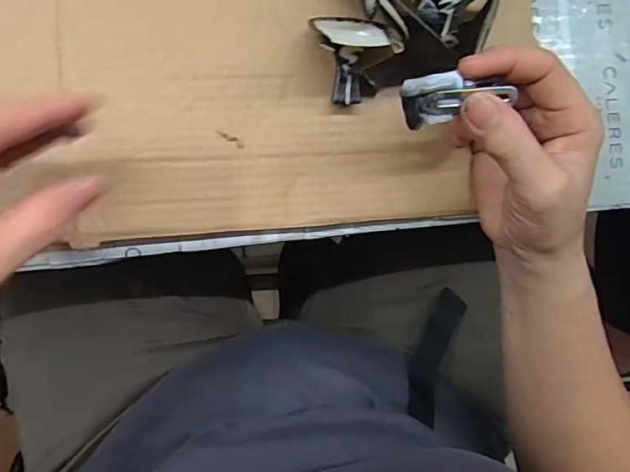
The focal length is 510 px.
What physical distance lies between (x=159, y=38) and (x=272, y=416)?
239 millimetres

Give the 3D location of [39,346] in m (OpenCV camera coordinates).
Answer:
(-0.218, 0.086, 0.417)

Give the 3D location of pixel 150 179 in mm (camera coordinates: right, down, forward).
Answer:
(-96, -34, 299)

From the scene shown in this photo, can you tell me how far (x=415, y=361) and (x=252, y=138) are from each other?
0.713 ft

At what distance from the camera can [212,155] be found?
1.001 ft

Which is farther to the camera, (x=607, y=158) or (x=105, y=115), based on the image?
(x=607, y=158)

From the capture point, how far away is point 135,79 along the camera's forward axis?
297mm

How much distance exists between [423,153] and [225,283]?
0.59 m

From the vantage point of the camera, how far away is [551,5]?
1.103 feet

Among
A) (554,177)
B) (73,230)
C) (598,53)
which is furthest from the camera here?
(598,53)

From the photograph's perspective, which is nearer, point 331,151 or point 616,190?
point 331,151

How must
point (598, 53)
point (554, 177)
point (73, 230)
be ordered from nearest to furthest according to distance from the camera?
point (554, 177) → point (73, 230) → point (598, 53)

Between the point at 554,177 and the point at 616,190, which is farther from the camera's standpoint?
the point at 616,190

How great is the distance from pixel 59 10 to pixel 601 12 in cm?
35.1

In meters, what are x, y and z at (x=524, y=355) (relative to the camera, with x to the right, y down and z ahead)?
(0.136, 0.076, 0.332)

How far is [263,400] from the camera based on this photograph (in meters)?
0.34

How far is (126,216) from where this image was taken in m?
0.30

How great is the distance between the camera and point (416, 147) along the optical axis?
32.1cm

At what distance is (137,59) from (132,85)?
0.02 meters

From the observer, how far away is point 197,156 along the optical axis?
0.30 m

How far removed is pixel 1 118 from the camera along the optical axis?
203mm

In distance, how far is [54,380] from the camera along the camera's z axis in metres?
0.42

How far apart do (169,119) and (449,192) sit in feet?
0.59
